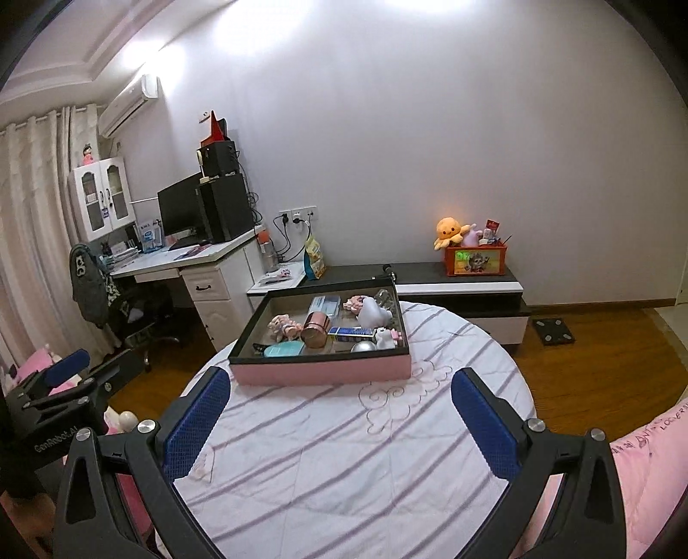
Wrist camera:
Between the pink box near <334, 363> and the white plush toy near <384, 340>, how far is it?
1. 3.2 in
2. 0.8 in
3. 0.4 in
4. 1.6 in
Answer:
1.
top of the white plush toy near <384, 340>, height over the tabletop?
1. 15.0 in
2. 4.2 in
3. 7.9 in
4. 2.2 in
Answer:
4.
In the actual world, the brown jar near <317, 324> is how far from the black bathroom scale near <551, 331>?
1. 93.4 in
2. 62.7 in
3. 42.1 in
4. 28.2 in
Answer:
2.
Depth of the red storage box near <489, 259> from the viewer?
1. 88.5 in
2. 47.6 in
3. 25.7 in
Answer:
2.
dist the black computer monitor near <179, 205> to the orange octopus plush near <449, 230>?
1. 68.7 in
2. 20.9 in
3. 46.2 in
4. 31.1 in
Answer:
1.
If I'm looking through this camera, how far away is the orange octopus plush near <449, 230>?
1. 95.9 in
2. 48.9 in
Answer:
2.
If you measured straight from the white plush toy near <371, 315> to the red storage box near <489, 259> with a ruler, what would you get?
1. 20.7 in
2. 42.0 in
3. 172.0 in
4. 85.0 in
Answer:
2.
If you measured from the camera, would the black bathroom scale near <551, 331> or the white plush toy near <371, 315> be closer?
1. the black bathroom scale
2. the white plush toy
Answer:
2.
